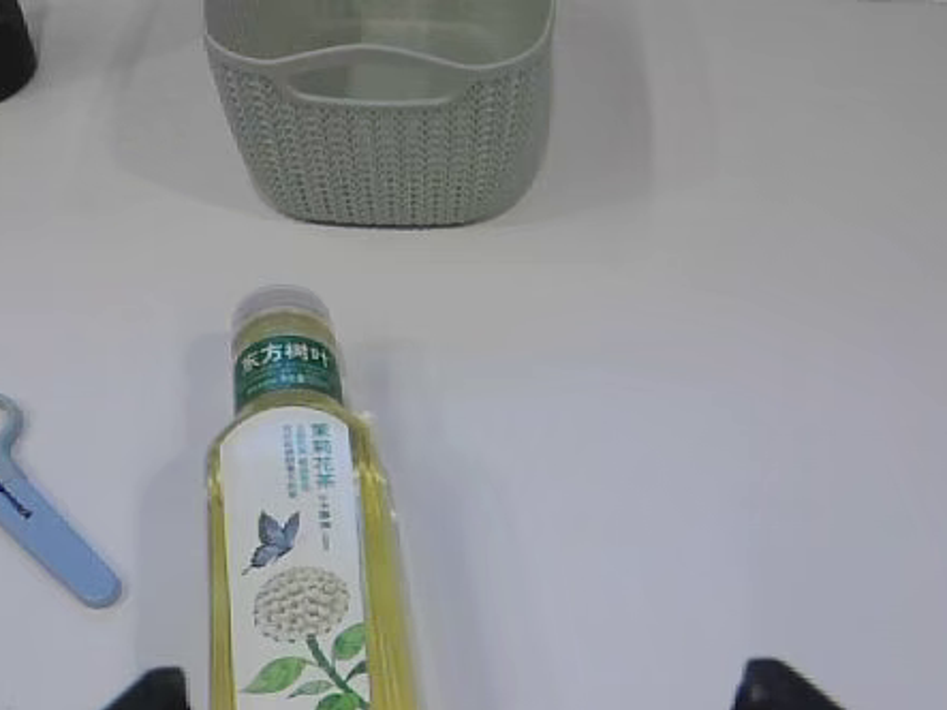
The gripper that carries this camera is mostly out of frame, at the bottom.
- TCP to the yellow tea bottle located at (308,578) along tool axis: 18 centimeters
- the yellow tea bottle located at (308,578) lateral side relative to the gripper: left
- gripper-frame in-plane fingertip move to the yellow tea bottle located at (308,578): 4 centimeters to the left; 9 centimeters down
